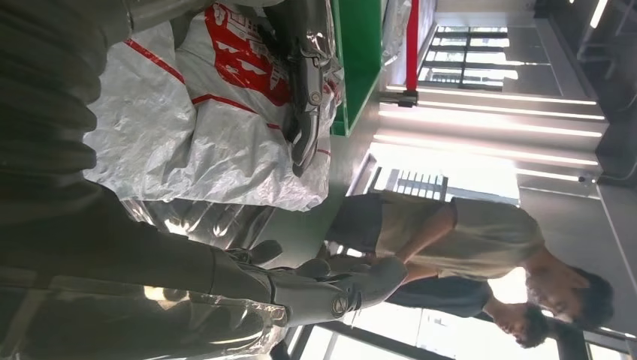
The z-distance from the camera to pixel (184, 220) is 29 cm.
